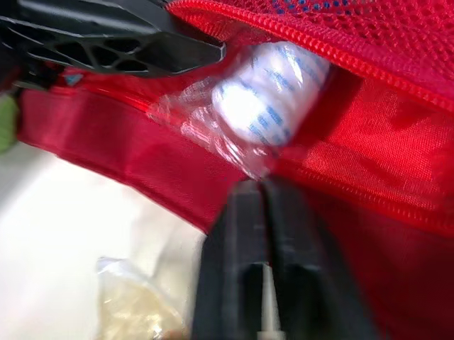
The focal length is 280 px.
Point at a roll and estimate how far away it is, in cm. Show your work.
Pixel: (266, 88)
Endpoints: (207, 148), (270, 42)
Size in pixels = √((270 − 207)² + (148 − 42)²) = 123 px
Actual size ≈ 4.4 cm
Depth = focal length × actual size / size in pixels = 280 × 4.4 / 123 = 10.0 cm
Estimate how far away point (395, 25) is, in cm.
9.2
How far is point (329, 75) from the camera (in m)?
0.097
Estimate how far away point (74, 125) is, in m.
0.145
